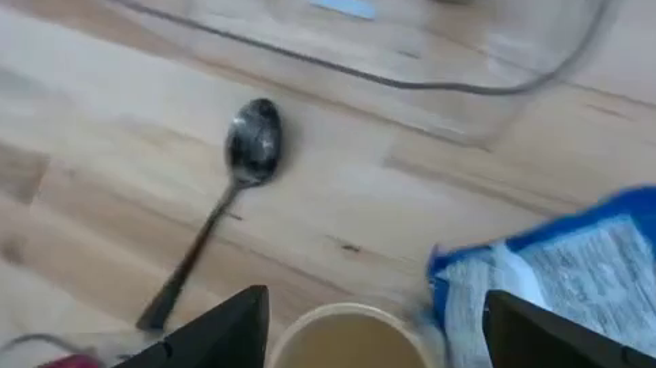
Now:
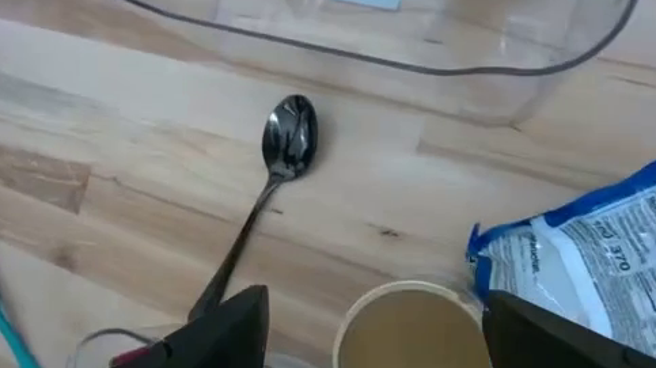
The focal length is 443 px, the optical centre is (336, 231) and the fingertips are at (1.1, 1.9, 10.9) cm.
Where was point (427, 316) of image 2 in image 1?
[367, 343]
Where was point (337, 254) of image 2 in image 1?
[296, 266]
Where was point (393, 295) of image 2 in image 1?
[332, 318]
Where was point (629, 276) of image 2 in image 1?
[585, 307]
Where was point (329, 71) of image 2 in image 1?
[300, 76]
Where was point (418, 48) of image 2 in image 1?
[392, 59]
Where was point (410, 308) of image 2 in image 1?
[352, 333]
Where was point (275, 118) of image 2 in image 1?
[238, 121]
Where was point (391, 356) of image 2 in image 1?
out of view
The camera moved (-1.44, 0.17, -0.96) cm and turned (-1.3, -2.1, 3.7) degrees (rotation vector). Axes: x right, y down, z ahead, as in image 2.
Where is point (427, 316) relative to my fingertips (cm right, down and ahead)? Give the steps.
Same point in image 1: (367, 343)
Lens distortion: small
Corrected for the turn = (367, 343) rotated by (1.3, 2.1, -3.7) degrees = (390, 330)
Disparity in x = 390 - 427 = -37 px
Pixels from centre = 390 - 336 = 54 px
Depth = (focal length * move right - pixels from centre * move ahead) / disparity = (443 * (-1.44) - 54 * (-0.96)) / (-37) = (-637.92 - (-51.84)) / (-37) = -586.08 / (-37) = 15.8 cm
Right of the camera = (x - centre x) * depth / focal length = (427 - 336) * 15.8 / 443 = 3.2 cm
Down from the camera = (y - centre y) * depth / focal length = (316 - 231) * 15.8 / 443 = 3.0 cm
From the fingertips = (right, down, depth) - fingertips = (3.2, 3.0, 15.8) - (1.1, 1.9, 10.9) = (2.1, 1.1, 4.9) cm
Would closing now pinch that exact spot? no
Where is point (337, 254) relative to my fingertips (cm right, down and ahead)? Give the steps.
Same point in image 1: (296, 266)
Lens distortion: small
Corrected for the turn = (296, 266) rotated by (1.3, 2.1, -3.7) degrees = (314, 258)
Disparity in x = 314 - 337 = -23 px
Pixels from centre = 314 - 336 = -22 px
Depth = (focal length * move right - pixels from centre * move ahead) / disparity = (443 * (-1.44) - (-22) * (-0.96)) / (-23) = (-637.92 - 21.12) / (-23) = -659.04 / (-23) = 28.7 cm
Right of the camera = (x - centre x) * depth / focal length = (337 - 336) * 28.7 / 443 = 0.1 cm
Down from the camera = (y - centre y) * depth / focal length = (254 - 231) * 28.7 / 443 = 1.5 cm
From the fingertips = (right, down, depth) - fingertips = (0.1, 1.5, 28.7) - (1.1, 1.9, 10.9) = (-1.0, -0.4, 17.8) cm
Would closing now pinch that exact spot? no
